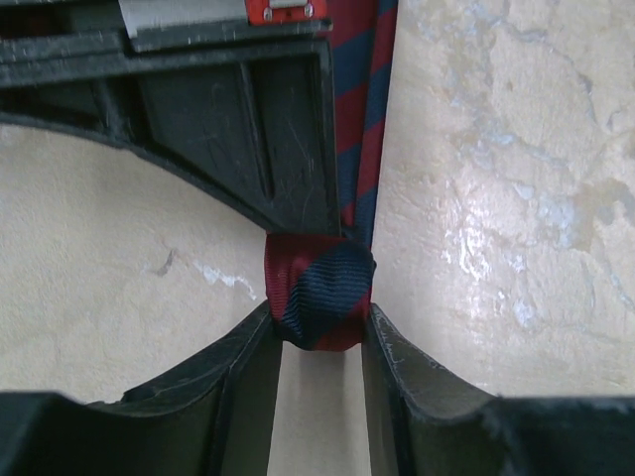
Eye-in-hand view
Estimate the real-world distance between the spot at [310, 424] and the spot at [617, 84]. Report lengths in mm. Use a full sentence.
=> The distance from the spot at [310, 424] to the spot at [617, 84] is 207 mm.
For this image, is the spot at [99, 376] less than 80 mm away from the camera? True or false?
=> False
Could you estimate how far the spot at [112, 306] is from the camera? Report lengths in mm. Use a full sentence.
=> The camera depth at the spot at [112, 306] is 179 mm.
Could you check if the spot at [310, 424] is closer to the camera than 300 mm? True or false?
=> True
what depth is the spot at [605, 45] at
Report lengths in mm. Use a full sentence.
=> By my estimate, the spot at [605, 45] is 196 mm from the camera.
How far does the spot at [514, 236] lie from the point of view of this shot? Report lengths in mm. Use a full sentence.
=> The camera sees the spot at [514, 236] at a depth of 180 mm.
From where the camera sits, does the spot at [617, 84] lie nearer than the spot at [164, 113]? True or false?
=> False
